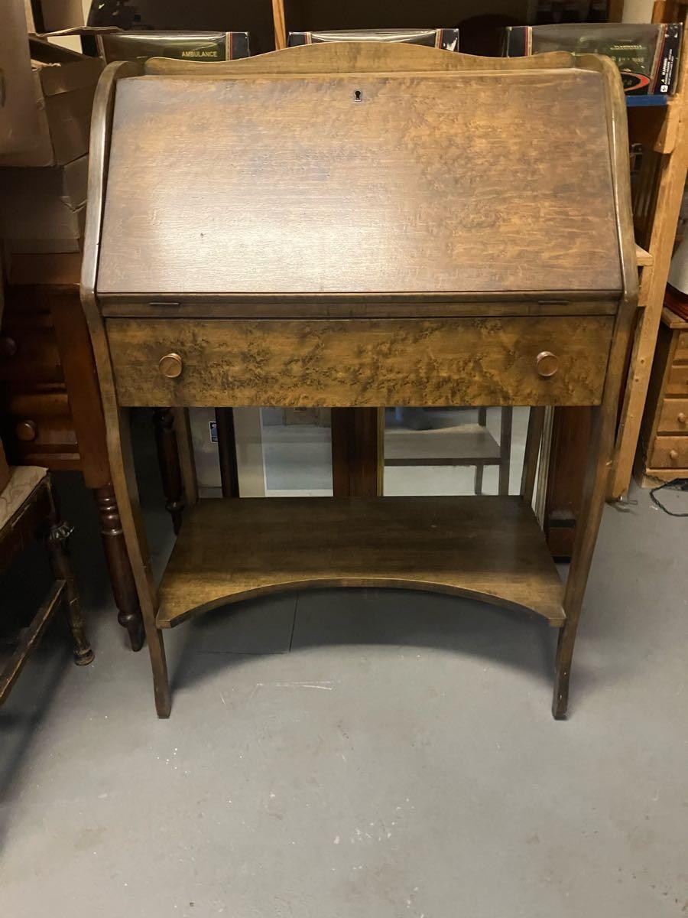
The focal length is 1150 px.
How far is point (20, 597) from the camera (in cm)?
222.0
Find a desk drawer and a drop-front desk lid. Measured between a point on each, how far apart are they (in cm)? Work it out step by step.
Desk drawer: pixel (359, 359), depth ≈ 161.2 cm
Drop-front desk lid: pixel (361, 185), depth ≈ 160.3 cm
Difference across the image ≈ 24.2 cm
Depth difference = 161.2 - 160.3 = 0.9 cm
Total distance = sqrt(difference across the image^2 + depth difference^2) = sqrt(24.2^2 + 0.9^2) = 24.2 cm
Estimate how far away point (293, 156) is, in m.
1.616
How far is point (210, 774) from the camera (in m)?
1.830
